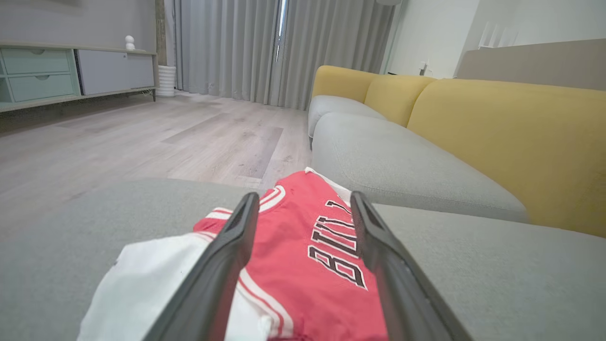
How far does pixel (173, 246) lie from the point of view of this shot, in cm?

17.9

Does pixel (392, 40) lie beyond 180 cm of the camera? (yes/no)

Yes.

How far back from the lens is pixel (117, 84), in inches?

75.0

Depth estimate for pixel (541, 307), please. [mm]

233

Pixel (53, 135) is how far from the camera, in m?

1.329

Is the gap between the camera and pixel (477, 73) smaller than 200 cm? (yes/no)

Yes.

